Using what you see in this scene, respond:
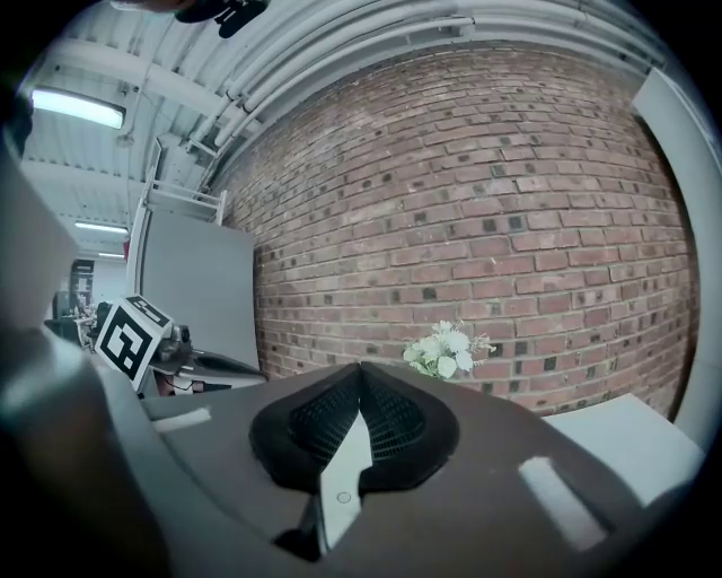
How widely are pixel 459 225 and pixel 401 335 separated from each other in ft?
1.222

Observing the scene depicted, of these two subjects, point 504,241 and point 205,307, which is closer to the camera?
point 504,241

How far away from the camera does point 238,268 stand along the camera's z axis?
0.696 metres

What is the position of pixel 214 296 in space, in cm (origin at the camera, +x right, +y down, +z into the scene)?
(-61.0, 5.1, 58.6)

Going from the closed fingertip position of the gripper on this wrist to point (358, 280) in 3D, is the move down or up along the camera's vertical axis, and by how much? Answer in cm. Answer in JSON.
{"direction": "up", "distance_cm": 6.6}

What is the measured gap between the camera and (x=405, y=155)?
0.507m

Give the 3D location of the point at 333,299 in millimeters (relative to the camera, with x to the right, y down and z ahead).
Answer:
(-100, 57, 619)

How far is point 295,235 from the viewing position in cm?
72.5

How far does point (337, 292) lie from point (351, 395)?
523mm

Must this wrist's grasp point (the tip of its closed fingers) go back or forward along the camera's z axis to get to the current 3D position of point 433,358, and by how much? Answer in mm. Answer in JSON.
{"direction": "forward", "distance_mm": 217}

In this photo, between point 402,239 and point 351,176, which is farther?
point 351,176

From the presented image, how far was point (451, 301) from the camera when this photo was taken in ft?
1.457

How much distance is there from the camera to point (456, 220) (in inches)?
17.36

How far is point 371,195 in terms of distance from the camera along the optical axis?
562mm

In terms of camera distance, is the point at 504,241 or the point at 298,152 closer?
the point at 504,241

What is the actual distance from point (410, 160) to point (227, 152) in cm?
192.7

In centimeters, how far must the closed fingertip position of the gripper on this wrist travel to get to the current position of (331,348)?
55.8

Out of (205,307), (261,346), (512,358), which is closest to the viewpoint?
(512,358)

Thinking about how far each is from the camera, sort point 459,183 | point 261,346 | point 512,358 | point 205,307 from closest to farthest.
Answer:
point 512,358 → point 459,183 → point 205,307 → point 261,346

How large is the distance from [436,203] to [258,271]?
891 millimetres

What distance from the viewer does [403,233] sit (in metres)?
0.511

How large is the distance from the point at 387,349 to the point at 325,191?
2.155 feet

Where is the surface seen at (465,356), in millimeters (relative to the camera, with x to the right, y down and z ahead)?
(214, 147, 301)

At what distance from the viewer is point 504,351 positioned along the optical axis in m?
0.370

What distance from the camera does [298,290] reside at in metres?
0.703

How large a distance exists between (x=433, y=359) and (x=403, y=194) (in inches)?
19.20

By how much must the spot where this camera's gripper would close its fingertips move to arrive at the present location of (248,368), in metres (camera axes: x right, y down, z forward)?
(-0.137, 0.056, 0.077)
